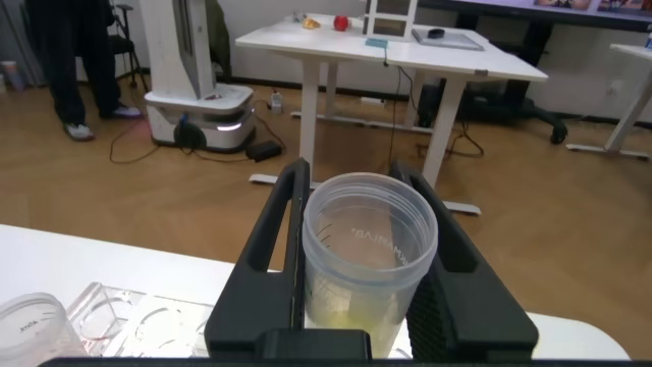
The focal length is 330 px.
So how far is the spot at pixel (617,18) from the spot at pixel (549,158) (m)?
1.02 m
So which is further, the spot at pixel (408,80) or the spot at pixel (196,163)?
the spot at pixel (408,80)
Now determine: the spot at pixel (549,158) or the spot at pixel (448,115), which is farther from the camera?
the spot at pixel (549,158)
From the camera, how far is the spot at pixel (247,76) (m)?
3.19 m
Work out how far the spot at pixel (246,123) is from the camera's viewpoint. Use m.
2.03 m
Could you estimate how far the spot at pixel (617,18) is from the camera (m)?
2.19 m
